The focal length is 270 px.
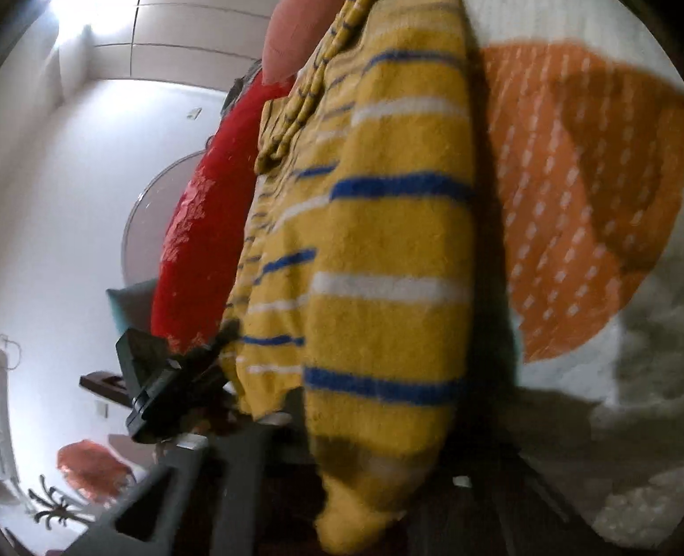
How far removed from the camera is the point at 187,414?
0.213m

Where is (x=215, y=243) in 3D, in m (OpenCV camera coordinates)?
(-0.320, -0.090, 0.634)

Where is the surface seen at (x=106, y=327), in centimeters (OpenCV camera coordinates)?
(-125.7, 24.2, 102.6)

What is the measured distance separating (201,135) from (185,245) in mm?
1660

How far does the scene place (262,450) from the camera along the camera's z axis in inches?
2.54

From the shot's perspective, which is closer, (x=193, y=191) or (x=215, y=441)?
(x=215, y=441)

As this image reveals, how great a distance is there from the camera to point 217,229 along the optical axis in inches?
24.86

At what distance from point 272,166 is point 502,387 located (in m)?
0.407

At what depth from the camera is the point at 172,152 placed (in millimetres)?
1539

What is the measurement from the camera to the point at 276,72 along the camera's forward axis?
0.538 metres

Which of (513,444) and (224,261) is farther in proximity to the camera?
(224,261)

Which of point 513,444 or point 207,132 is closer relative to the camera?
point 513,444

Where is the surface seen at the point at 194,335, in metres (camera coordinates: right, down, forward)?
(-0.356, 0.134, 0.577)

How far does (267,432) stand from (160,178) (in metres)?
1.905

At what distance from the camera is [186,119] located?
1.675 meters

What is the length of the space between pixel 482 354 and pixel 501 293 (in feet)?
0.063

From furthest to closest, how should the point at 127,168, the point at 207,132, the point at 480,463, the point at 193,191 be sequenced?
the point at 207,132, the point at 127,168, the point at 193,191, the point at 480,463

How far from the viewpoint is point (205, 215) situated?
0.612 meters

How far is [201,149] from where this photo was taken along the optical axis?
165.2 centimetres

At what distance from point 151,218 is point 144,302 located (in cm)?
94.9

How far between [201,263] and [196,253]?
0.096ft

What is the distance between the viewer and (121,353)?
209mm

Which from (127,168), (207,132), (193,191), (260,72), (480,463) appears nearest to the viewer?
(480,463)
